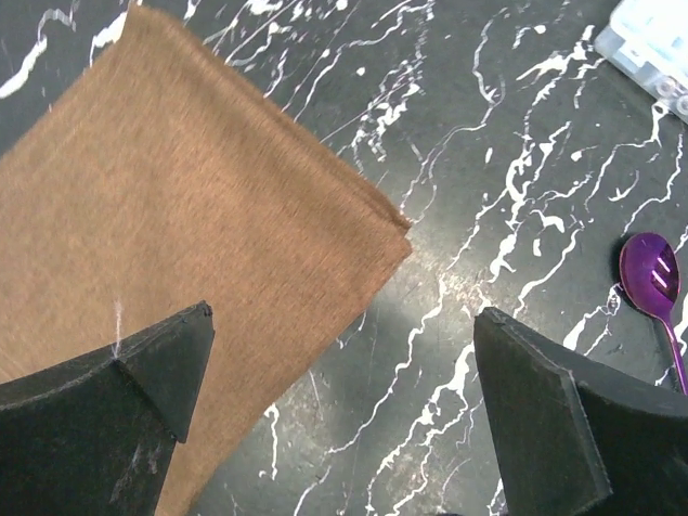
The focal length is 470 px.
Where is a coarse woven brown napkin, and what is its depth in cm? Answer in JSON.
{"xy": [166, 201], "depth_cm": 30.1}
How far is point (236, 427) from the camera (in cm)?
28.1
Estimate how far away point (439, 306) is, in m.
0.31
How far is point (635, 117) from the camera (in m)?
0.32
